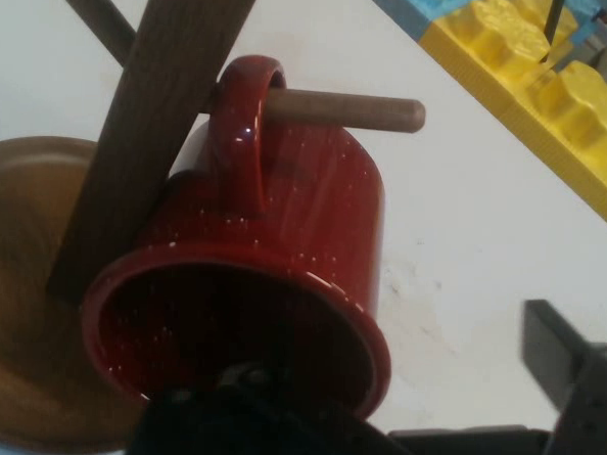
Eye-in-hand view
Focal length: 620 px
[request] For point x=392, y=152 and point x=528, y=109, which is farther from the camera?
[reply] Point x=528, y=109
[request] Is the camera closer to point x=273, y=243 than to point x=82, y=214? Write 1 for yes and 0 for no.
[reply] 1
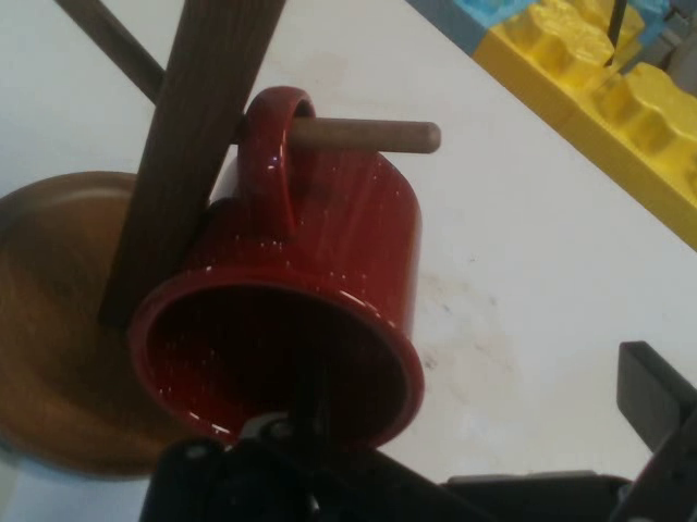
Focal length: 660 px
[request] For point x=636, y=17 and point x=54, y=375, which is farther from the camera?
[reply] Point x=636, y=17
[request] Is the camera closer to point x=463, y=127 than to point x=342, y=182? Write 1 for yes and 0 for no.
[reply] 0
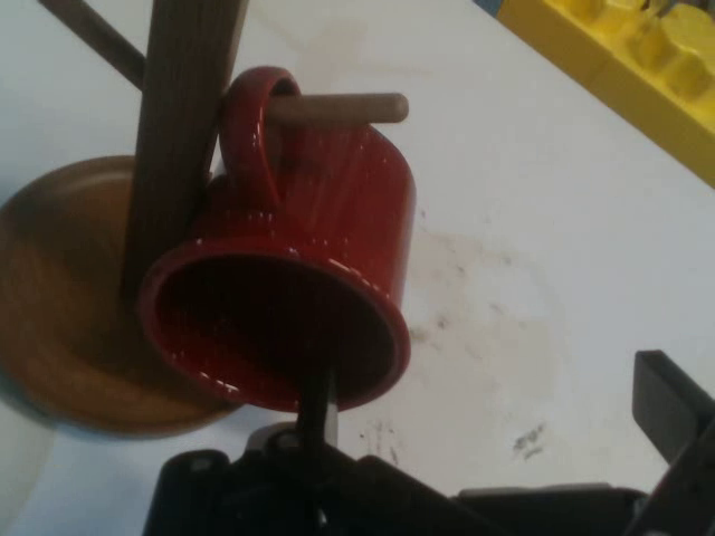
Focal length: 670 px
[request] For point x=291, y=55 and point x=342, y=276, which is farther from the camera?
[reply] Point x=291, y=55
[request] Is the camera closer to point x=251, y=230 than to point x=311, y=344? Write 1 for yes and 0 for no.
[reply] 1
